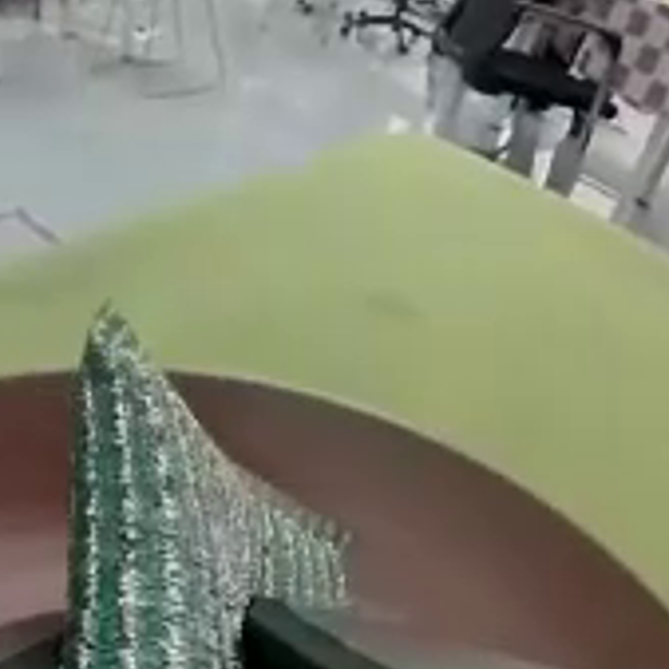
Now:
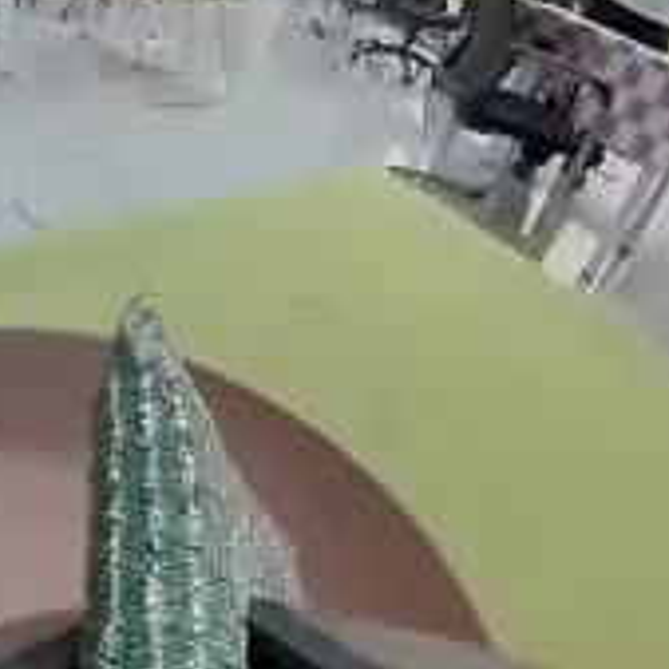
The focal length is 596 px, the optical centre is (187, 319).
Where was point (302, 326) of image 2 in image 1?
[412, 342]
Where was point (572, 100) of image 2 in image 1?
[576, 54]
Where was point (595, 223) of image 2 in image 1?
[611, 178]
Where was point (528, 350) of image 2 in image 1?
[657, 340]
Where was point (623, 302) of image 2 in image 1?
[648, 258]
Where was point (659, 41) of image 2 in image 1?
out of view
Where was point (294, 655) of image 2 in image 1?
on the gripper
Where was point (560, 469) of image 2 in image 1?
out of view
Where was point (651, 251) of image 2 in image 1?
out of view
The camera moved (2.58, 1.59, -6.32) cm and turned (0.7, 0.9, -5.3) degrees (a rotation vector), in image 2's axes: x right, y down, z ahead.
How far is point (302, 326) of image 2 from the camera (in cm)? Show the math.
In image 1: (412, 342)
Lens distortion: too large to triangulate
Estimated depth ≈ 28.7 cm
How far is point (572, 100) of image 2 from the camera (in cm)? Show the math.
In image 1: (576, 54)
Lens distortion: too large to triangulate
Estimated depth ≈ 177.2 cm
